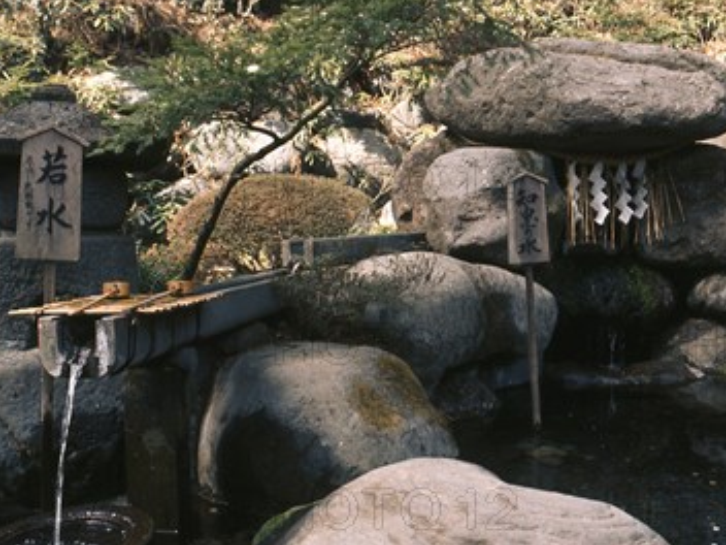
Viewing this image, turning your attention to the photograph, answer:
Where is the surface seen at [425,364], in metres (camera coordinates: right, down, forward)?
(0.55, 0.80, 7.26)

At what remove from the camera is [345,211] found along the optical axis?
9.81 m

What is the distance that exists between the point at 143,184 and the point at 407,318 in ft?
21.0

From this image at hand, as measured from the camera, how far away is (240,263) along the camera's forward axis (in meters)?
9.09

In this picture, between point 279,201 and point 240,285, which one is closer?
point 240,285

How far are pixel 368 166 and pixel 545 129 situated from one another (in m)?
4.46

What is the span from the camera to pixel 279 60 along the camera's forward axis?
588 centimetres

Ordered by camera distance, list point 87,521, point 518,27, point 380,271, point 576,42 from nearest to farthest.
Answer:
point 87,521, point 380,271, point 576,42, point 518,27

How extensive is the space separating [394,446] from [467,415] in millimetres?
2505

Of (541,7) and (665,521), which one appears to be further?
(541,7)

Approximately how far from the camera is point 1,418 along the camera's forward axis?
18.4 ft

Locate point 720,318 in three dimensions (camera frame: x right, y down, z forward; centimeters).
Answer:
(409, 53, 929)

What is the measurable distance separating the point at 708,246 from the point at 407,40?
4.73 metres

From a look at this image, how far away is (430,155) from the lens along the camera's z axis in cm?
987

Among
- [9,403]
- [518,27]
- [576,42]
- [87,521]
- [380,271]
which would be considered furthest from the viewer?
[518,27]

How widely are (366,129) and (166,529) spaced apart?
926cm

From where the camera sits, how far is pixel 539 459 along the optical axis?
20.7ft

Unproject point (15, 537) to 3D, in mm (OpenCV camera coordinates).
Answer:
(-1654, 1270, 4177)

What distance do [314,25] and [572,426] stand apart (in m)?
3.98

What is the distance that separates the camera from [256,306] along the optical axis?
6505 millimetres

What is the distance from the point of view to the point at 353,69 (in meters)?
6.40

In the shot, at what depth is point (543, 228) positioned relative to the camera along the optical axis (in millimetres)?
7398

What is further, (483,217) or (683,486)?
(483,217)
